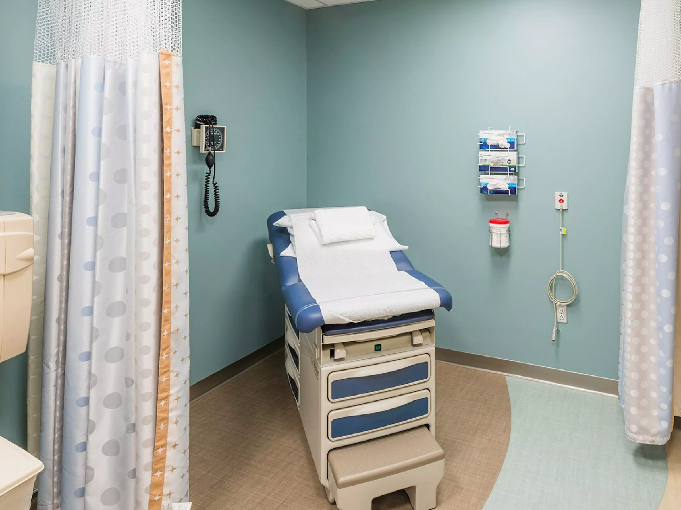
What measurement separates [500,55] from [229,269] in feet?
6.75

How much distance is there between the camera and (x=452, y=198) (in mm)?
3299

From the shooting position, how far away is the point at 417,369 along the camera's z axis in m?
2.19

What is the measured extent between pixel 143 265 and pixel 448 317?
7.53 feet

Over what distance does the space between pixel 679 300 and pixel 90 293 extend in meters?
2.49

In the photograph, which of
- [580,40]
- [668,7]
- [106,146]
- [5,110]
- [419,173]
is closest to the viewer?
[106,146]

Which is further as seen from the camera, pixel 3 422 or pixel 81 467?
pixel 3 422

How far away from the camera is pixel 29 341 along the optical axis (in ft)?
5.74

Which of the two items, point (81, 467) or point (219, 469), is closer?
point (81, 467)

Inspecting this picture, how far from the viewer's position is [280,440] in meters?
2.55

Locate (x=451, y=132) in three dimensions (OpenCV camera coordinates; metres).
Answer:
(0.70, -0.77, 3.26)

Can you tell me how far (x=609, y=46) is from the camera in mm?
2792

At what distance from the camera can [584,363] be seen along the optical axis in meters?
3.06

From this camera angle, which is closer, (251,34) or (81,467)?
(81,467)

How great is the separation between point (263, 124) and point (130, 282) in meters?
1.96

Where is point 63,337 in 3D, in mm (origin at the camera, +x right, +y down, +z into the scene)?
(-905, 269, 1670)

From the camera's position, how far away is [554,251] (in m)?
3.06

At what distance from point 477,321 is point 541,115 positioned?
4.30 ft

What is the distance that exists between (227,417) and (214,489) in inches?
23.6

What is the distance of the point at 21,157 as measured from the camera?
1931mm

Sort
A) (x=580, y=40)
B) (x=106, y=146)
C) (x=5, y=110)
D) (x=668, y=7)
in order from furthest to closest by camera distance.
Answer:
(x=580, y=40) > (x=668, y=7) > (x=5, y=110) > (x=106, y=146)

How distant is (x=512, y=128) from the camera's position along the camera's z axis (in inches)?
121

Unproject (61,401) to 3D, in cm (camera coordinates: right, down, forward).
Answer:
(-92, 49, 169)
